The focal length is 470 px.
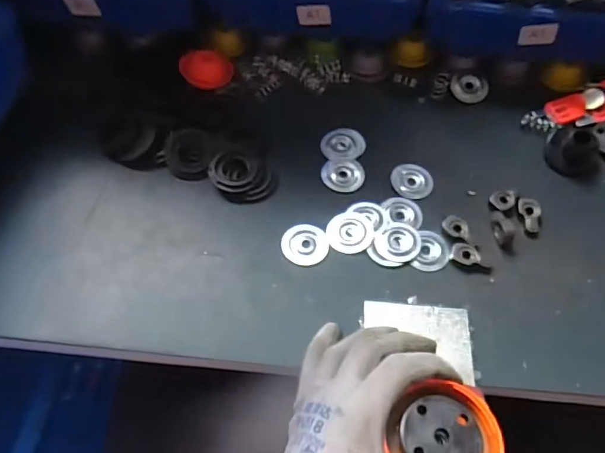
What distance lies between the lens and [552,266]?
1.178 feet

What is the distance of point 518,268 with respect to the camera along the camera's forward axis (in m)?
0.356

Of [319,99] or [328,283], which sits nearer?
[328,283]

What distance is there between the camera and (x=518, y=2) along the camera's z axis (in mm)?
397

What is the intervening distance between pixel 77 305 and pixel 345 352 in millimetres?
195

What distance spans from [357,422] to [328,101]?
29.4cm

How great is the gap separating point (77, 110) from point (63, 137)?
2.9 cm

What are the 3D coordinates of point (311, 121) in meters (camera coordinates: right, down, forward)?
(0.008, -0.095, 0.425)

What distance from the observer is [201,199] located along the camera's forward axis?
0.381 metres

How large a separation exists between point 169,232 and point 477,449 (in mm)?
262

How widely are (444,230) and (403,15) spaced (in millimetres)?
197

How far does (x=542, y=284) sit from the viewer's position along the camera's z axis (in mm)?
350

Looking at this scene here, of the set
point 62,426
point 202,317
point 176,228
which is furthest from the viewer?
point 62,426

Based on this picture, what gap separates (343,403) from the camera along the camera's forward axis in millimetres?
249

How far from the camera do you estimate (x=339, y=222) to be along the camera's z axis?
37.2 cm

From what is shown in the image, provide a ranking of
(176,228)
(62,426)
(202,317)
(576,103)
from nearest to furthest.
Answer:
(202,317) < (176,228) < (576,103) < (62,426)

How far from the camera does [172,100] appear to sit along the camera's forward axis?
1.393 ft

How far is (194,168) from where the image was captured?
389 mm

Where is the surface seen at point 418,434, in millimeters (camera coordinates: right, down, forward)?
(61, 109, 240)

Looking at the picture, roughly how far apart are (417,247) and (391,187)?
60 millimetres

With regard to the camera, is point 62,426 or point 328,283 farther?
point 62,426

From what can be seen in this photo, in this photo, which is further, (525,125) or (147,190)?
(525,125)

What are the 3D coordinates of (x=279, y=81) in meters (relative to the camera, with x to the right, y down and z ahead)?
(-0.022, -0.136, 0.444)
